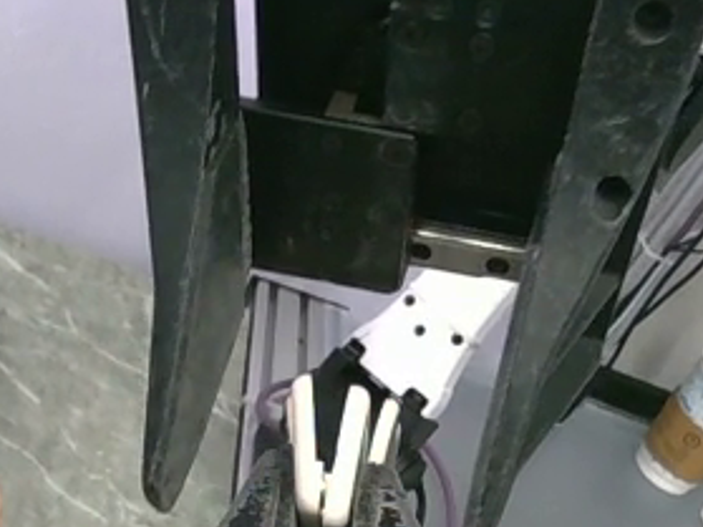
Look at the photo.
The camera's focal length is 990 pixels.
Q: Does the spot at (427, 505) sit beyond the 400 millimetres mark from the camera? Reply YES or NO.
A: YES
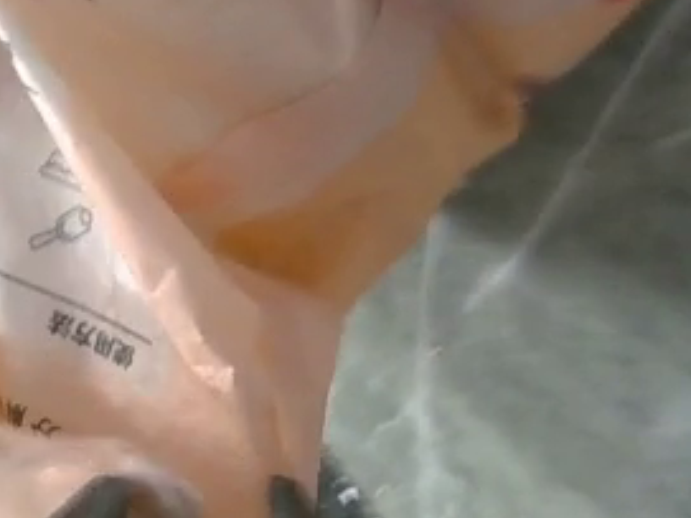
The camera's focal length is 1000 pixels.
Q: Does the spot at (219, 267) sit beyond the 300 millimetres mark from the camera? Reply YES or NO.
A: NO
